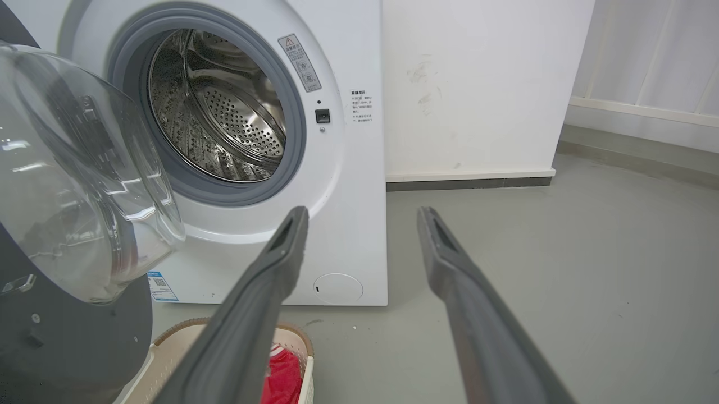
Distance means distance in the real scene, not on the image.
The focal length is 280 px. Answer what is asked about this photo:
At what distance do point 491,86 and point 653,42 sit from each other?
3.020 feet

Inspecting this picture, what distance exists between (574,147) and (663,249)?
2.356 ft

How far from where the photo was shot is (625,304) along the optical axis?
2.116ft

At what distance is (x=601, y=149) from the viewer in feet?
4.17

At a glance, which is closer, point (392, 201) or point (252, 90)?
point (252, 90)

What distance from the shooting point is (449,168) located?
111.0 cm

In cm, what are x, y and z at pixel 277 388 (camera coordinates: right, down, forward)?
(-13.1, 31.7, 46.1)

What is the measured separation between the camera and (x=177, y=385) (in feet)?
0.17

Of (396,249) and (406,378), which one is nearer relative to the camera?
(406,378)

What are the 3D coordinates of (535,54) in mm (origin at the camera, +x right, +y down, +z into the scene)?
(580, -471, 877)

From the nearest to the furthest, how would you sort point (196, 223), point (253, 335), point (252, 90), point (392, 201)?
point (253, 335) < point (196, 223) < point (252, 90) < point (392, 201)

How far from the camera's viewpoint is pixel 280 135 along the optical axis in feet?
2.82

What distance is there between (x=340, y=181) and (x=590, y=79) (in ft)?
5.03

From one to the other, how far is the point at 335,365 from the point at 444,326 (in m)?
0.26

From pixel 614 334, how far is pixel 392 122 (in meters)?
0.85

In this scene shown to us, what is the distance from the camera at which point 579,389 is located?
505mm

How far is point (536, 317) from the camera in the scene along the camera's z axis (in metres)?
0.64

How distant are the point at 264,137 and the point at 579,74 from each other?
1492mm

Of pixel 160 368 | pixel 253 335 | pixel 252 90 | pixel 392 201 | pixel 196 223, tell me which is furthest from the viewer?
pixel 392 201

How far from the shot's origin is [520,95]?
945 mm

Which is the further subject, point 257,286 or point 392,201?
point 392,201

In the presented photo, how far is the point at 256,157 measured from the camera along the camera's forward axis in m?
0.89

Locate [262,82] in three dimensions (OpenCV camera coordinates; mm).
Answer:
(-265, -333, 785)
